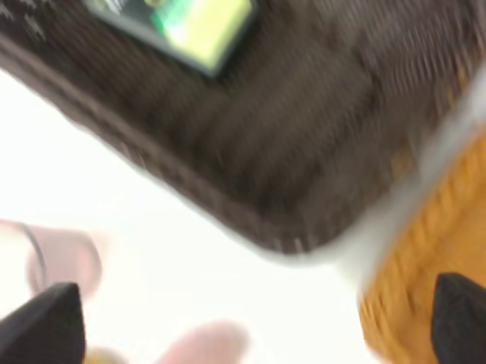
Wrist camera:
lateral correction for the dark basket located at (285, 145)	right
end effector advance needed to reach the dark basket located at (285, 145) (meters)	0.217
